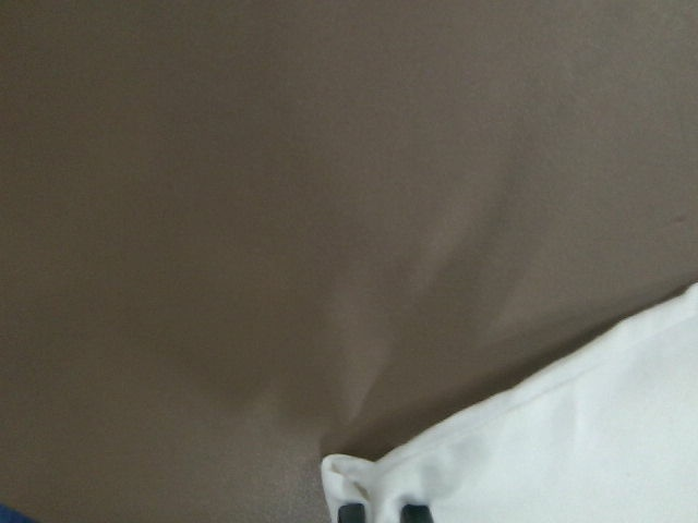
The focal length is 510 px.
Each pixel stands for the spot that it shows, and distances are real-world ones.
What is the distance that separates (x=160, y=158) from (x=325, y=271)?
0.06 m

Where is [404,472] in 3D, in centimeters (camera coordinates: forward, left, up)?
(15.6, -1.7, -6.4)

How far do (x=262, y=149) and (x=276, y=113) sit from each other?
0.01 metres

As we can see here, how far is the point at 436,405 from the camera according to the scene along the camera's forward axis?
165 millimetres

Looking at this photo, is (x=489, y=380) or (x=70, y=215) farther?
(x=489, y=380)

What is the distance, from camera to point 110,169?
14.4cm

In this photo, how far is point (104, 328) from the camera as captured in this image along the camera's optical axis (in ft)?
0.49

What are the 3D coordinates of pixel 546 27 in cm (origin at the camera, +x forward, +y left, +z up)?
(15.3, -6.0, 7.2)

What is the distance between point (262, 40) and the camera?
14.4 centimetres

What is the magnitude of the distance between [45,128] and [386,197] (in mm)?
98

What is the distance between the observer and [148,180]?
0.14m

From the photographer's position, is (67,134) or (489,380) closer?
(67,134)

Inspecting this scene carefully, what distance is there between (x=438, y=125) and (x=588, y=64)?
51 millimetres

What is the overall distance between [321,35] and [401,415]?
11.9 centimetres

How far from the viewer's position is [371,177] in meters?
0.15

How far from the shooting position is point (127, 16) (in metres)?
0.14

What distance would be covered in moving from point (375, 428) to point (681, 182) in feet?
0.42

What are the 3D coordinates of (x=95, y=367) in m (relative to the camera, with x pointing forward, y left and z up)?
(0.151, 0.075, -0.031)

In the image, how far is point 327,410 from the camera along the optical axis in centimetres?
16.1

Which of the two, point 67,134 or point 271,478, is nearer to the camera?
point 67,134

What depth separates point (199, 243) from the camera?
149 millimetres
